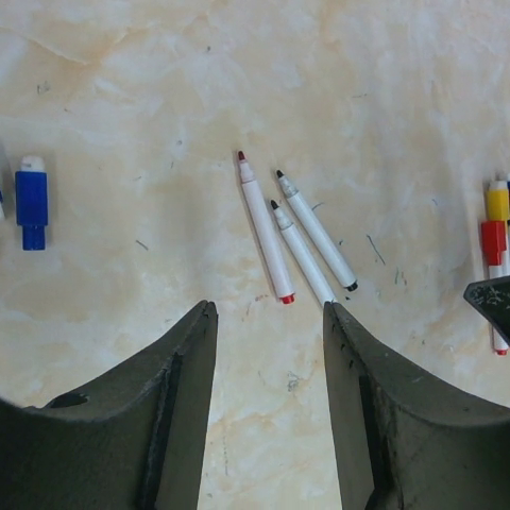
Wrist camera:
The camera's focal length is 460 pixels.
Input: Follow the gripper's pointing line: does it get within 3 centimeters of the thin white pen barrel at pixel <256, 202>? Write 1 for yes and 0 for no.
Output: 0
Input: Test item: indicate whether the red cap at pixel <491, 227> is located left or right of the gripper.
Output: Right
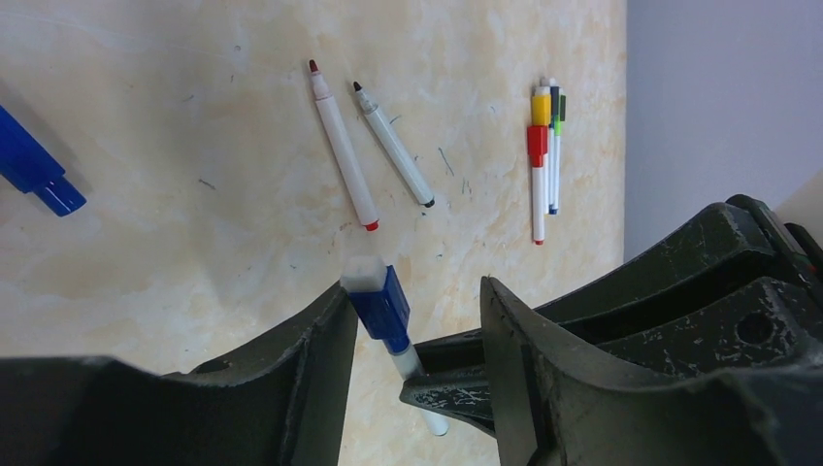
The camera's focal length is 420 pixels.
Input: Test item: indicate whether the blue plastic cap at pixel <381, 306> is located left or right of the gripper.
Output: Left
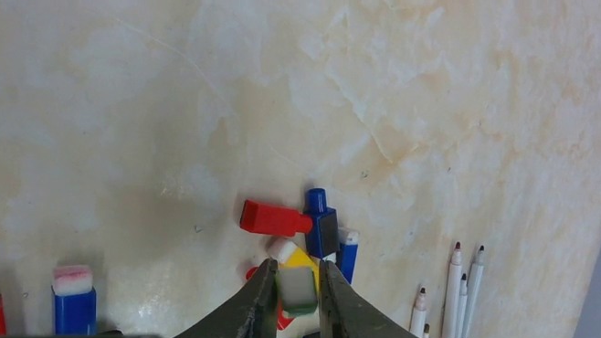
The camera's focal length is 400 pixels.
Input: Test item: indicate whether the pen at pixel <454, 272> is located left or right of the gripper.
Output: Right
